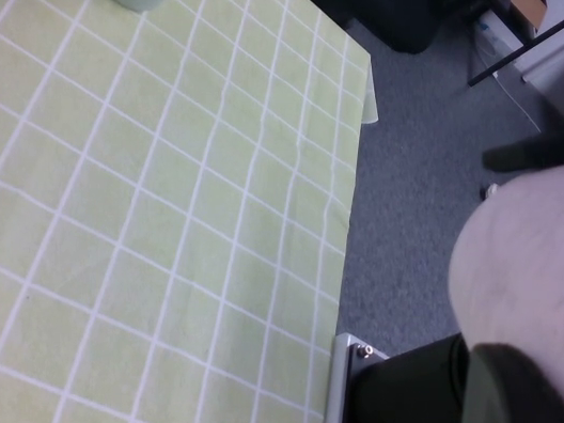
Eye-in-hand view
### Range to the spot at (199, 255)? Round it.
About 18 in from the camera.

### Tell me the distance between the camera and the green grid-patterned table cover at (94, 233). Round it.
Approximately 16 in.

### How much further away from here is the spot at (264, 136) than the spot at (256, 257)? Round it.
3 in behind.

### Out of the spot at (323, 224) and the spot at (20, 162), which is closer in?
Pretty sure it's the spot at (20, 162).

